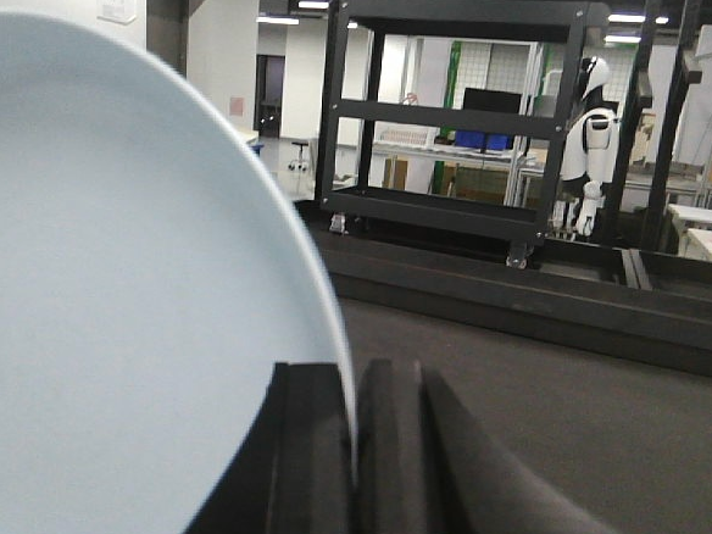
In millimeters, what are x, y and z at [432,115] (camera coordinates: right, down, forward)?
(204, -407, 1601)

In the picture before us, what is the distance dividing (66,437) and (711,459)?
71.8cm

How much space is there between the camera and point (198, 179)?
0.14 metres

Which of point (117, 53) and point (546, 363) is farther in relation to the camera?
point (546, 363)

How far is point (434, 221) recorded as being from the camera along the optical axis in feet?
5.54

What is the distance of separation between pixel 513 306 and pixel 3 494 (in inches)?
34.23

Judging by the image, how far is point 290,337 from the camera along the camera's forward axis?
0.465 feet

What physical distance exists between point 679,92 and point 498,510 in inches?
75.69

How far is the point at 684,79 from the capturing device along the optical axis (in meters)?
1.65

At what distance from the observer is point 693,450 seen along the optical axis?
0.70 metres

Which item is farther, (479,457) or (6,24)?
(6,24)

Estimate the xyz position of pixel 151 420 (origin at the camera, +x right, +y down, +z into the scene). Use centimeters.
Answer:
(-5.1, 3.8, 15.4)

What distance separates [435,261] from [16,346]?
3.569ft

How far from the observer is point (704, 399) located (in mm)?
824

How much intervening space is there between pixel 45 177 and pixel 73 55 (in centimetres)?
3.5

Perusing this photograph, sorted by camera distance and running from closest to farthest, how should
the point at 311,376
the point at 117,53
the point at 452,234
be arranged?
the point at 311,376 → the point at 117,53 → the point at 452,234

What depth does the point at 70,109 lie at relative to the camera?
155 millimetres

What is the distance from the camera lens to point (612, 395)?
2.655 feet

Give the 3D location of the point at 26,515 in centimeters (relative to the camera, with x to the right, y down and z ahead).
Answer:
(-8.6, 6.5, 16.1)

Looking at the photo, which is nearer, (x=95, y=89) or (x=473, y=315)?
(x=95, y=89)

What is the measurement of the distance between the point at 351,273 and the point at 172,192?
0.92 metres

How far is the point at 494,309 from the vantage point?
38.57 inches

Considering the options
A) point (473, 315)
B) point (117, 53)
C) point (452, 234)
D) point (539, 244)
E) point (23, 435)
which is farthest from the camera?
point (452, 234)
